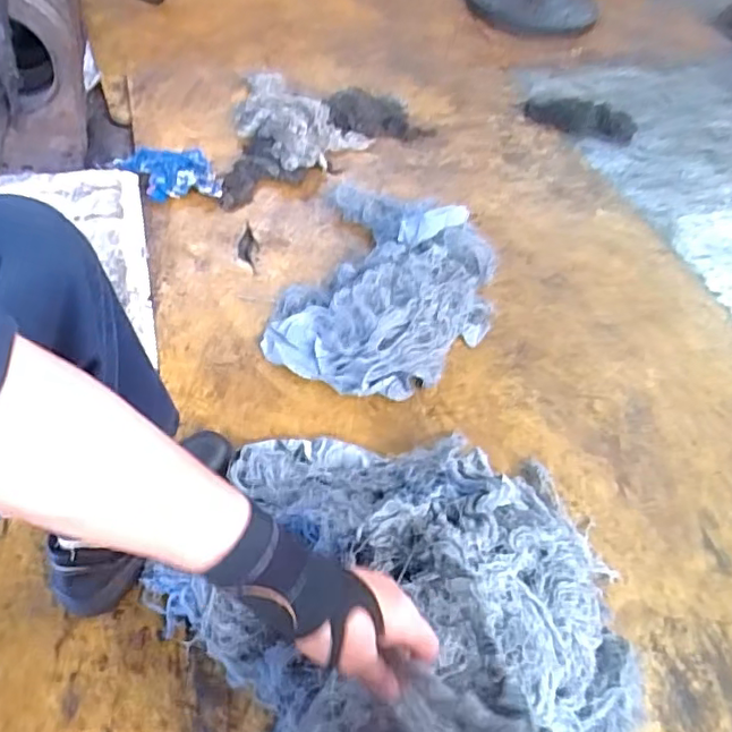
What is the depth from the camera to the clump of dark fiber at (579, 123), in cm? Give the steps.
Edges: (521, 106), (637, 129)
Physical size across the line of sight ≈ 28.6 cm
Size in the image = √((637 - 521)² + (129 - 106)²) = 118 px
Focal length ≈ 630 px
Depth = focal length · physical size / size in the image = 630 · 28.6 / 118 = 152.7 cm
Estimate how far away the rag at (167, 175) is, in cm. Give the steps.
Edges: (112, 167), (214, 170)
Physical size across the line of sight ≈ 20.3 cm
Size in the image = √((214 - 112)² + (170 - 167)²) = 102 px
Depth = focal length · physical size / size in the image = 630 · 20.3 / 102 = 125.4 cm
